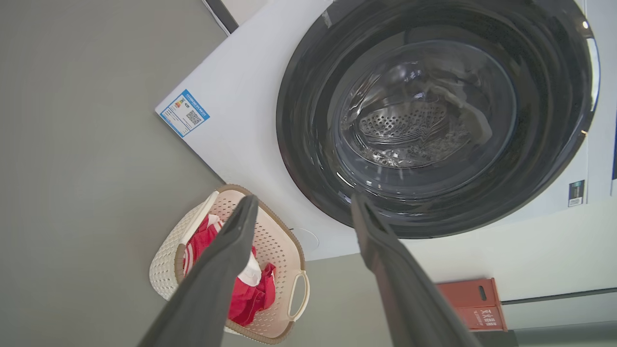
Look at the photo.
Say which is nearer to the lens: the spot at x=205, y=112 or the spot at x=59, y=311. The spot at x=59, y=311.
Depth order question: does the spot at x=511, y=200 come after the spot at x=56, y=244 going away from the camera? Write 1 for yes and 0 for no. 1
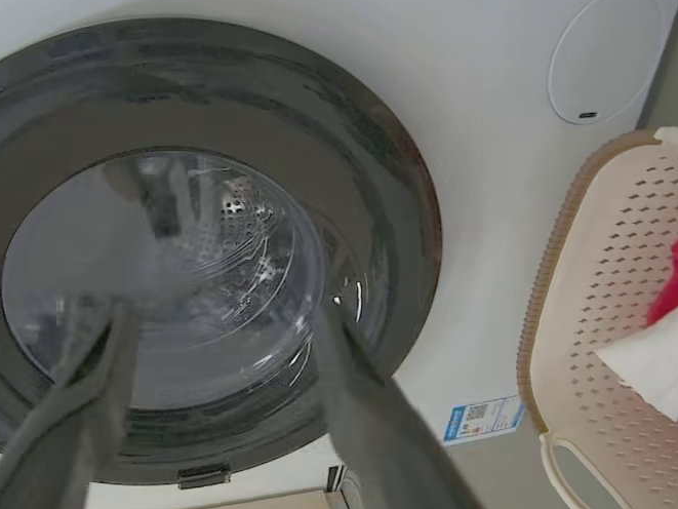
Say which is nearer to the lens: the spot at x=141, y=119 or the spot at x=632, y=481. The spot at x=141, y=119.
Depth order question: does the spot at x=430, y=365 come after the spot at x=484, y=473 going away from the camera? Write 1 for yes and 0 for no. 0
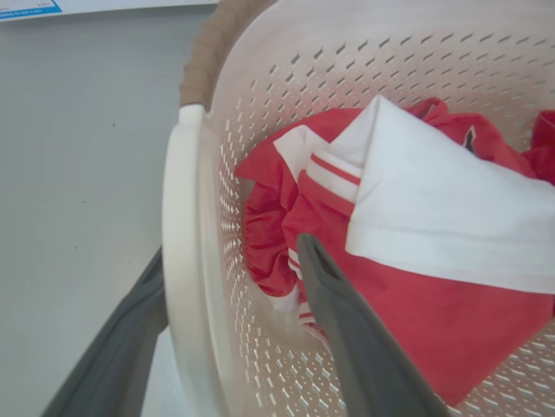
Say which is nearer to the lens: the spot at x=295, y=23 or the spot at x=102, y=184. The spot at x=295, y=23.
